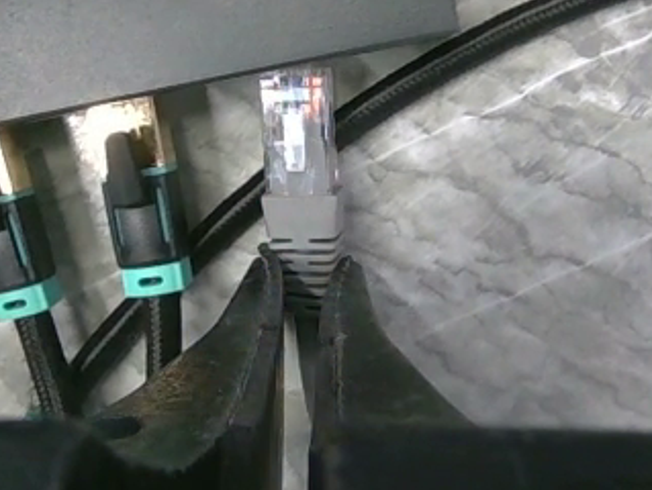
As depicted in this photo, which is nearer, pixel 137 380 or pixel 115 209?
pixel 115 209

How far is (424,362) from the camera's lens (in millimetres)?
158

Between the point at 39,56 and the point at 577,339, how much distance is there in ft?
0.357

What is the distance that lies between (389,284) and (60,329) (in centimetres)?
6.6

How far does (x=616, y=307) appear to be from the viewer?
153 mm

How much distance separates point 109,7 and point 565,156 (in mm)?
84

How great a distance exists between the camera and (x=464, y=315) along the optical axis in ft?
0.510

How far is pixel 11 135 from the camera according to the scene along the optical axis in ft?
0.477

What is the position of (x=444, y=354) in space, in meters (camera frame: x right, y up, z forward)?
(0.023, -0.021, 0.158)

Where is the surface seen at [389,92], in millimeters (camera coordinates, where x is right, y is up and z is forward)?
(12, 28, 144)

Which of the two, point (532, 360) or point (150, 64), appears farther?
point (532, 360)

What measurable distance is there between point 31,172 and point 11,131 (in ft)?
0.038

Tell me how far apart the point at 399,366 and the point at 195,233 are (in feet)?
0.224

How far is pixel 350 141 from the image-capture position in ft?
0.485

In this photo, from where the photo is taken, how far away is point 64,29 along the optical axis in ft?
0.409

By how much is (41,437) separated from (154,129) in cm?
10.8

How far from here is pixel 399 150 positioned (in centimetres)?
14.9

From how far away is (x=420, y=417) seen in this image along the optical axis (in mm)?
79

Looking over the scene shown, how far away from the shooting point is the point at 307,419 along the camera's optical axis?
0.079 metres

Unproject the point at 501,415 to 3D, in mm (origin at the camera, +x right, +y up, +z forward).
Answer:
(34, -33, 159)
